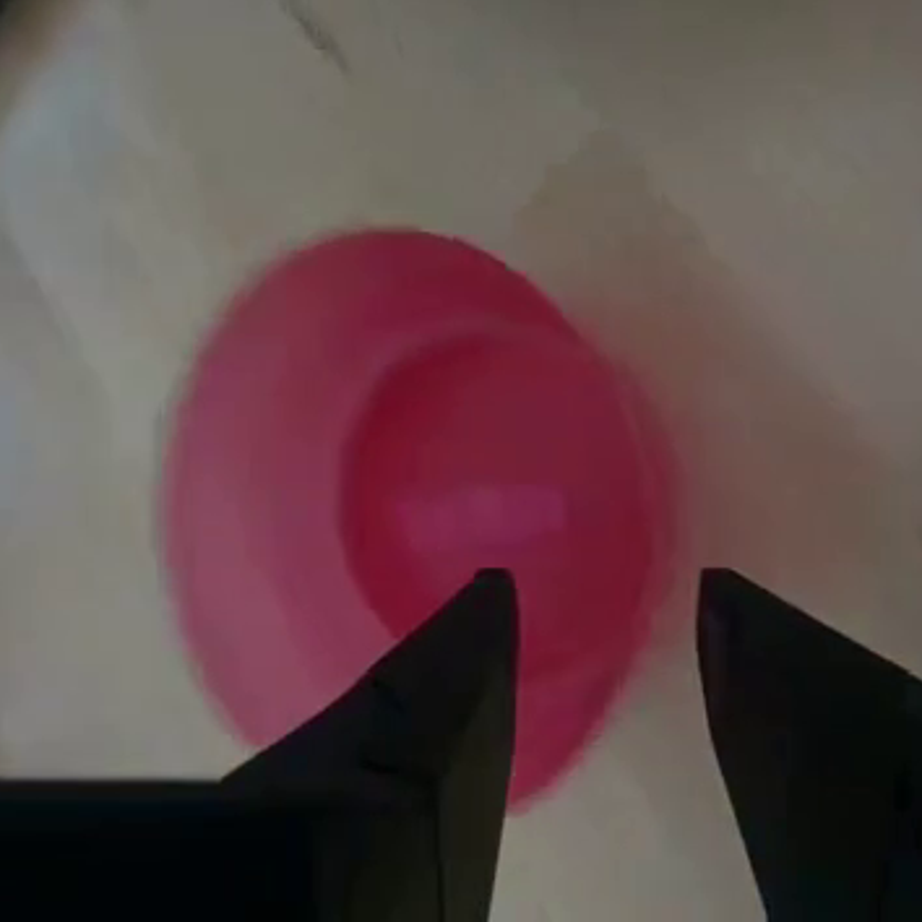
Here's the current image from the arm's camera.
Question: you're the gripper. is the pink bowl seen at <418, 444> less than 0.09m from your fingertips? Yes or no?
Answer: no

